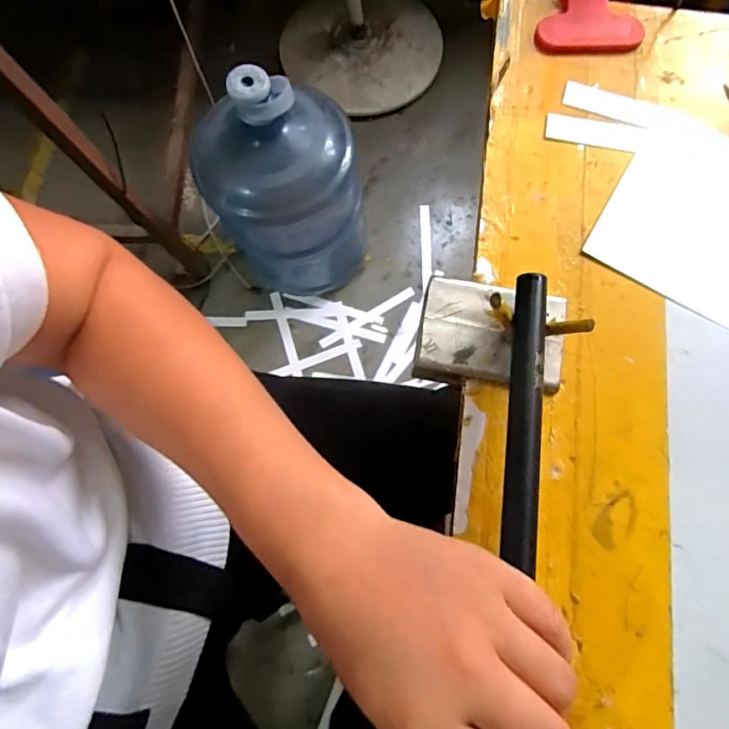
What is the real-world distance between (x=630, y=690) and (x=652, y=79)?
36.9 centimetres

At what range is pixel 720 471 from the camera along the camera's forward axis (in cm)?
26.5

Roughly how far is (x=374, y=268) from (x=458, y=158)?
329 mm

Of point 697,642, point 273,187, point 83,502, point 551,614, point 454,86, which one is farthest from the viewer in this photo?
point 454,86

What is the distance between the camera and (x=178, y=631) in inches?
13.91

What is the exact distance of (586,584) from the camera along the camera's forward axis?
0.26m

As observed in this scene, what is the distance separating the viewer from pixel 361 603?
0.21 m

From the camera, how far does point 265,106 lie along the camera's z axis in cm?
65.5

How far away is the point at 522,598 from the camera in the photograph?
0.689ft

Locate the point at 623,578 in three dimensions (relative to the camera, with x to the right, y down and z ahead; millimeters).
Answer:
(133, 109, 254)

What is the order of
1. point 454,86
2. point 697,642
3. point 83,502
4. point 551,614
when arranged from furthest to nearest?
point 454,86, point 83,502, point 697,642, point 551,614

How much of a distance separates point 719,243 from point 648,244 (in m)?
0.04

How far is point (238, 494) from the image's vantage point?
23.8 cm

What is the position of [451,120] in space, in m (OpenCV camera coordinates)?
(0.205, -0.573, 1.130)

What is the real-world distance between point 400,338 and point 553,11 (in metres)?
0.73

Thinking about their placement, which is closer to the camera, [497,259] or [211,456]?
[211,456]

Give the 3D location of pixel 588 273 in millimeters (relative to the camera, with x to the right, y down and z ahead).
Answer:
(136, -56, 293)

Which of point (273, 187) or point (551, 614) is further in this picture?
point (273, 187)

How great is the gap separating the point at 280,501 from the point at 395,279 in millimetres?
876

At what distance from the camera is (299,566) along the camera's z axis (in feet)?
0.72

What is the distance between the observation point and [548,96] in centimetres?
32.2

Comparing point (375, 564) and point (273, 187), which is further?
point (273, 187)

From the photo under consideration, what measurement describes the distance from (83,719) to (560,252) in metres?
0.36
